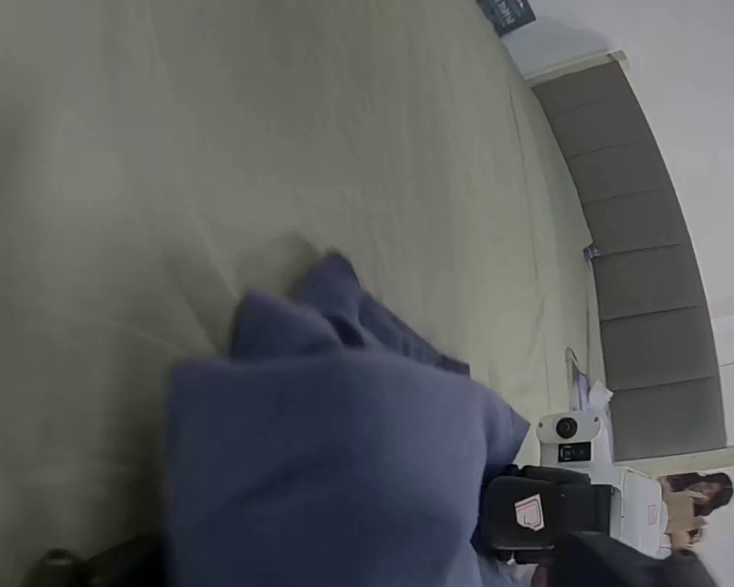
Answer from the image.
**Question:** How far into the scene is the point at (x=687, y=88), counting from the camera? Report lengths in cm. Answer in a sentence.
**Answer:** From the viewpoint of this photo, the point at (x=687, y=88) is 116.0 cm away.

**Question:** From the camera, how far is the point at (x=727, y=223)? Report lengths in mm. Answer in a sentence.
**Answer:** The distance from the camera to the point at (x=727, y=223) is 1390 mm.

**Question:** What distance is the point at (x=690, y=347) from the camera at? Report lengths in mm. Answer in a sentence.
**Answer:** The estimated depth of the point at (x=690, y=347) from the camera is 791 mm.

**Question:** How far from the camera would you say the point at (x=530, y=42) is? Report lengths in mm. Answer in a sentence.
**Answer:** The point at (x=530, y=42) has a depth from the camera of 1125 mm.

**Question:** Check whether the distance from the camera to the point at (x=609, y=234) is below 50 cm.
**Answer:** no

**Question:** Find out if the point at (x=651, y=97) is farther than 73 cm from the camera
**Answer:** yes

